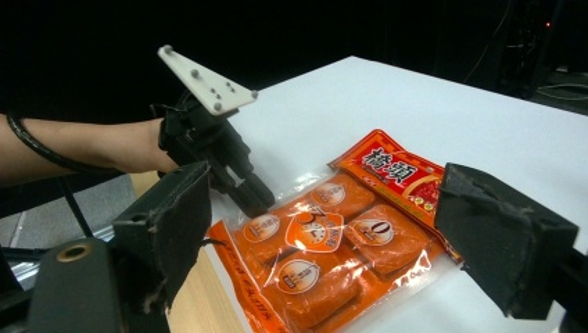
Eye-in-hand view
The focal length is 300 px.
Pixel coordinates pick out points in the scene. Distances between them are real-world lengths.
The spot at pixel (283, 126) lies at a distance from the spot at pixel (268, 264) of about 279 mm.
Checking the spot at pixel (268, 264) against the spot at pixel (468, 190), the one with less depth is the spot at pixel (468, 190).
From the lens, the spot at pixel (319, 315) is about 225 mm away.
